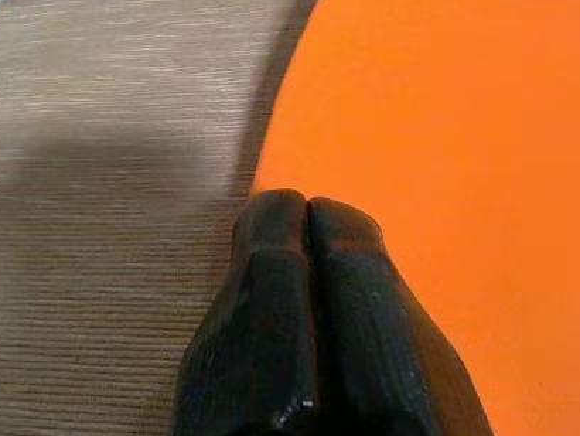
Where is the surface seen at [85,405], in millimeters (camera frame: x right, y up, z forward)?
(-40, -37, 113)

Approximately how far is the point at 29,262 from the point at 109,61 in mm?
76

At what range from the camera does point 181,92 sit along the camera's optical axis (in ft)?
0.539

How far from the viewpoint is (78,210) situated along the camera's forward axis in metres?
0.142

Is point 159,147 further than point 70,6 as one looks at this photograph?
No

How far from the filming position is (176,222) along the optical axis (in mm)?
135

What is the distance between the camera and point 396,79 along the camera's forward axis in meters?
0.136

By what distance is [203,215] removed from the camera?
13.5 centimetres

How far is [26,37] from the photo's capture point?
7.69 inches

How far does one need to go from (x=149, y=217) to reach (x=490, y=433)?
0.313ft

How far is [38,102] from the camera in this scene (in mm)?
171

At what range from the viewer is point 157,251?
5.17 inches

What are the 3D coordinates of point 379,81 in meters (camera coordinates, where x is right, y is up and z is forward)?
(0.021, 0.033, 0.137)

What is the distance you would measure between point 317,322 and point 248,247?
0.054ft

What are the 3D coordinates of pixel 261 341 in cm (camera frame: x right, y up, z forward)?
(-0.3, -1.3, 6.3)

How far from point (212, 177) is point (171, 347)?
4.5cm

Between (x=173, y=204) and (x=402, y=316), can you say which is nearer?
(x=402, y=316)

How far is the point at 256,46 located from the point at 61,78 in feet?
0.210

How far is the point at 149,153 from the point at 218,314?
91 millimetres

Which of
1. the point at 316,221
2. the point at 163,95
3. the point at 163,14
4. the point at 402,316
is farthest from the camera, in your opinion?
the point at 163,14

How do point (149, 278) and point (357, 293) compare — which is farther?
point (149, 278)

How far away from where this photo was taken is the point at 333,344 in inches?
2.55

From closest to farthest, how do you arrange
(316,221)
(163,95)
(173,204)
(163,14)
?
(316,221) → (173,204) → (163,95) → (163,14)
